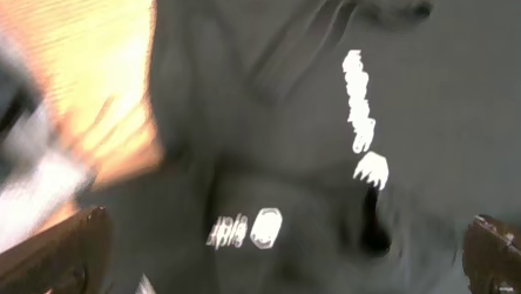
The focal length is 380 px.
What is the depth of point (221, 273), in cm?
25.7
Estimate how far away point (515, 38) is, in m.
0.278
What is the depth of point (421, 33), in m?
0.274
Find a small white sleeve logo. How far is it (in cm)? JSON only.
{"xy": [268, 224], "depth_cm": 26.1}
